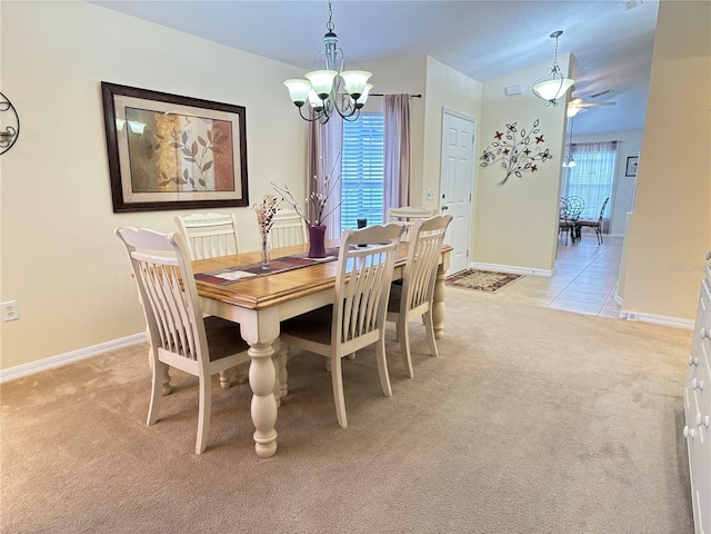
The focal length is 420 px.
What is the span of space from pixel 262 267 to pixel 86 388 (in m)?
1.28

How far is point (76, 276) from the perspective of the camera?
2.78m

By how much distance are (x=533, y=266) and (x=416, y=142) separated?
7.99 feet

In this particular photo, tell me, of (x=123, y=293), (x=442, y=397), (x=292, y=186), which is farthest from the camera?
(x=292, y=186)

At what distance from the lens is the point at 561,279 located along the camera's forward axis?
5.28 m

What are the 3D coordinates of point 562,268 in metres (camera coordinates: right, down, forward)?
(2.97, 0.02, 6.00)

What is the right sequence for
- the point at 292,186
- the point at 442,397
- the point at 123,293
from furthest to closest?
the point at 292,186
the point at 123,293
the point at 442,397

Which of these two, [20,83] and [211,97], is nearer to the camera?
[20,83]

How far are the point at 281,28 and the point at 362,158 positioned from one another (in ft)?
5.25

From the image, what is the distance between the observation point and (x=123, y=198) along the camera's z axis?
294 centimetres

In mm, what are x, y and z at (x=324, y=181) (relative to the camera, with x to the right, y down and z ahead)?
(-319, -887, 4363)

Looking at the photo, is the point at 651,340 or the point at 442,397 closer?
the point at 442,397

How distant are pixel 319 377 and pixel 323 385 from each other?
0.11 metres

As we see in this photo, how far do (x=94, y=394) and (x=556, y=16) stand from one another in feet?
15.2

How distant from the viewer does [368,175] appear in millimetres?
4621

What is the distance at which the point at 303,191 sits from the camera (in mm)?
4457

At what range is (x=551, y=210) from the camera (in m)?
5.28

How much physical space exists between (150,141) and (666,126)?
400cm

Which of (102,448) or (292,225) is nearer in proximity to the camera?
(102,448)

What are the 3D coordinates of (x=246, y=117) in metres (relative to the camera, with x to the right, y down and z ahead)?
(-0.98, -1.33, 3.73)

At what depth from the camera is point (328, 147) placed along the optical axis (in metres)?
4.39

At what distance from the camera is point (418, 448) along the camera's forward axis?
1.90 meters

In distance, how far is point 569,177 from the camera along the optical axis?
34.8 ft
